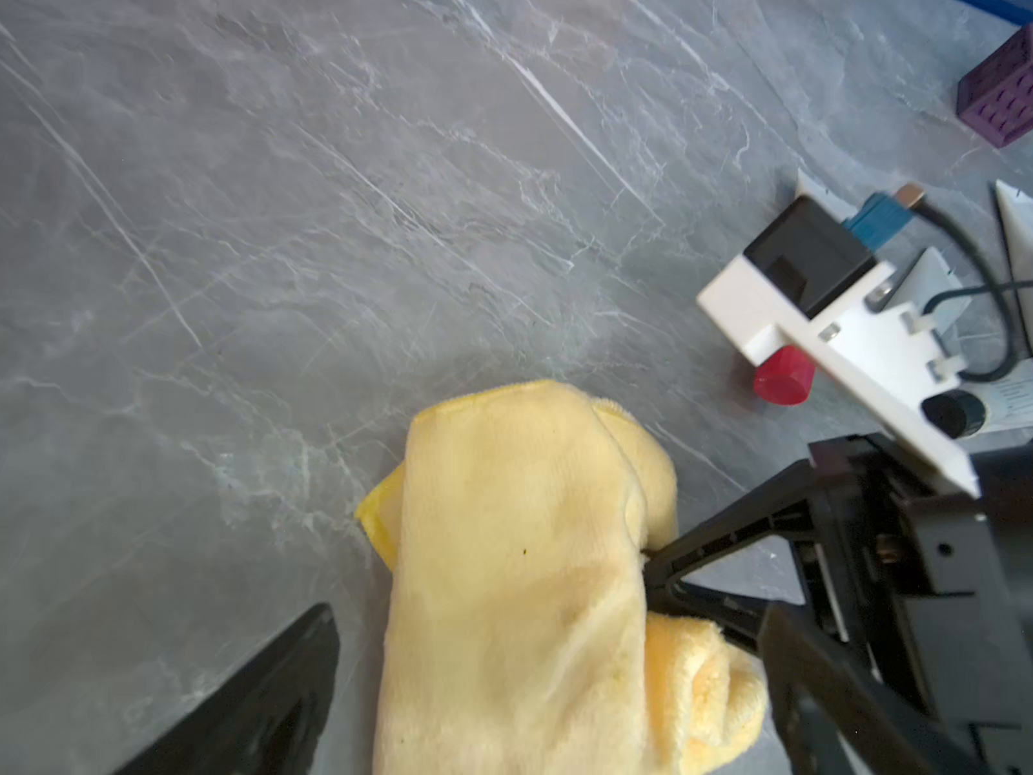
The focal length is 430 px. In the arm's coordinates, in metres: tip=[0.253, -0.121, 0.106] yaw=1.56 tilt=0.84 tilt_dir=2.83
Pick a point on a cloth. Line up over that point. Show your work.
Cloth: pixel (518, 571)
Going straight down, the gripper lands at: (506, 595)
Gap right in the image ≈ 0.004 m
Gap up in the image ≈ 0.007 m
Image right, in the arm's axes = (cos(yaw), sin(yaw)) = (cos(1.56), sin(1.56)) = (0.011, 1.000)
Image up, in the arm's axes = (-sin(yaw), cos(yaw)) = (-1.000, 0.011)
Move = gap right * image right + gap up * image up = 0.004 * (0.011, 1.000) + 0.007 * (-1.000, 0.011) = (-0.007, 0.004) m
Target = tip + move = (0.253, -0.121) + (-0.007, 0.004) = (0.246, -0.117) m
Distance to move = sqrt((-0.007)^2 + 0.004^2) = 0.008 m
Lined up before the move (within 0.02 m)? 0.008 < 0.02, so yes
